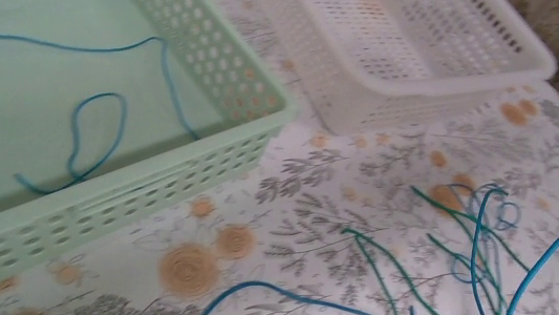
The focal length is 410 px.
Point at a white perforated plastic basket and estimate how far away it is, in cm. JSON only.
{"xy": [395, 41], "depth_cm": 52.8}
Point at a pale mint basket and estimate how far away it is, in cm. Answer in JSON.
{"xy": [243, 100], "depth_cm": 33.5}
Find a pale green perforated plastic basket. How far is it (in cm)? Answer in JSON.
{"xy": [89, 2], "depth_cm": 39.2}
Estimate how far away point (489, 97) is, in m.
0.42
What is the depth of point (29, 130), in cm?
30.7
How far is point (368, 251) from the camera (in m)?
0.35
